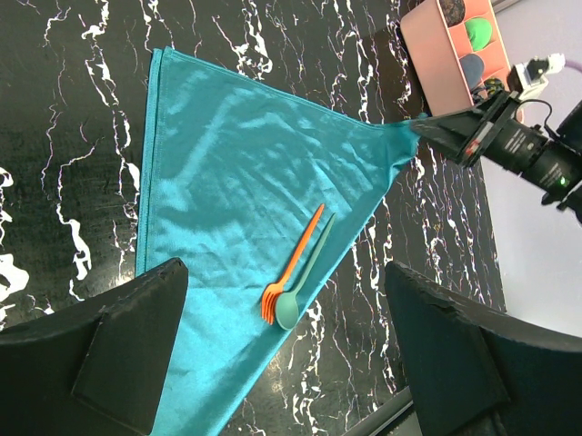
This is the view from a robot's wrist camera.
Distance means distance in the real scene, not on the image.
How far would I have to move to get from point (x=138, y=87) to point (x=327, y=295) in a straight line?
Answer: 33.2 cm.
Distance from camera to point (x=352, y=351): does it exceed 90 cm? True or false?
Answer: False.
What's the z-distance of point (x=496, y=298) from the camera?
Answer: 78.4 cm.
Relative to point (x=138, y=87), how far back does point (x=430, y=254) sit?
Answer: 28.9 cm.
